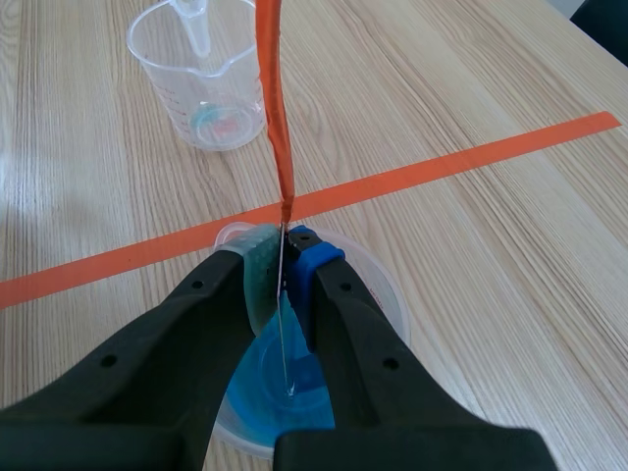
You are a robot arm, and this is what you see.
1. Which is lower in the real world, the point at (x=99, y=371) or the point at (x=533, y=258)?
point at (x=533, y=258)
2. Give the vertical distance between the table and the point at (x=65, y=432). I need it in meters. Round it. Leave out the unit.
0.19
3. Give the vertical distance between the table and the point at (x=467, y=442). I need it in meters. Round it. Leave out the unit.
0.19
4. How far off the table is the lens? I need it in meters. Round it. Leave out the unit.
0.24
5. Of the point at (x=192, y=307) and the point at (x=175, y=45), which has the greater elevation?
point at (x=192, y=307)
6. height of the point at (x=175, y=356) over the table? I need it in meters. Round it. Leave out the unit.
0.16
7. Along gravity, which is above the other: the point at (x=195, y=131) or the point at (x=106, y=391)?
point at (x=106, y=391)
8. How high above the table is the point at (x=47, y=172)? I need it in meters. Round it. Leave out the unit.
0.00
